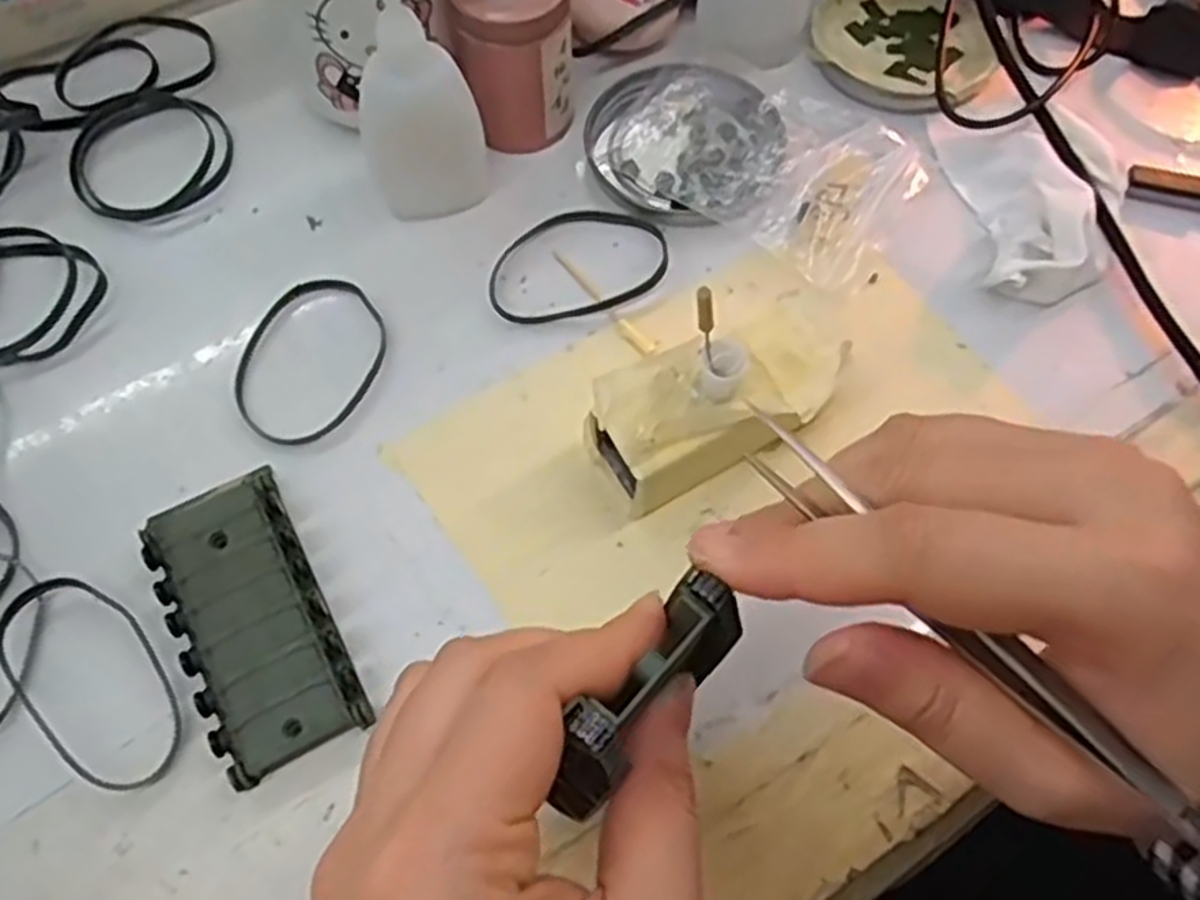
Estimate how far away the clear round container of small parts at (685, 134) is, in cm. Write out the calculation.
Edges: (583, 143), (786, 143)
Real size ≈ 8.2 cm
Size in pixels = 786 − 583 = 203 px
Focal length ≈ 920 px
Distance from the camera = focal length × real size / size in pixels = 920 × 8.2 / 203 = 37.2 cm
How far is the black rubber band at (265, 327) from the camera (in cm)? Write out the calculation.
Edges: (311, 279), (311, 443)
Real size ≈ 5.9 cm
Size in pixels = 443 − 279 = 164 px
Distance from the camera = focal length × real size / size in pixels = 920 × 5.9 / 164 = 33.1 cm
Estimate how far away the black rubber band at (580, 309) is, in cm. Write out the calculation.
Edges: (488, 282), (668, 246)
Real size ≈ 7.0 cm
Size in pixels = √((668 − 488)² + (282 − 246)²) = 184 px
Distance from the camera = focal length × real size / size in pixels = 920 × 7.0 / 184 = 35.0 cm
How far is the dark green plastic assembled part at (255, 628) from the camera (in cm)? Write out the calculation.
Edges: (194, 498), (302, 755)
Real size ≈ 8.7 cm
Size in pixels = √((302 − 194)² + (755 − 498)²) = 279 px
Distance from the camera = focal length × real size / size in pixels = 920 × 8.7 / 279 = 28.7 cm
